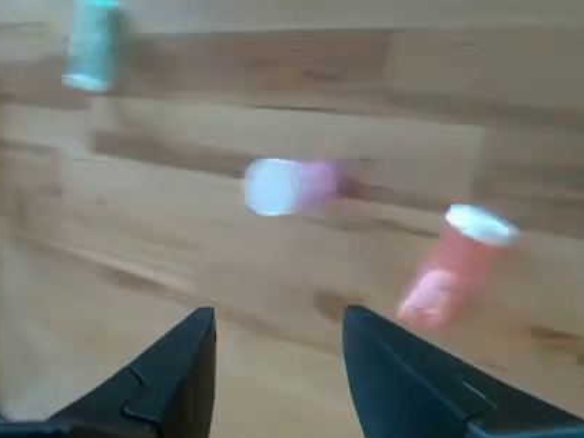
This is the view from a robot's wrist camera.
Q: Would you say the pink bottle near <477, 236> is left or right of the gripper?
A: Right
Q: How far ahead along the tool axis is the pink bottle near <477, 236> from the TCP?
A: 114 mm
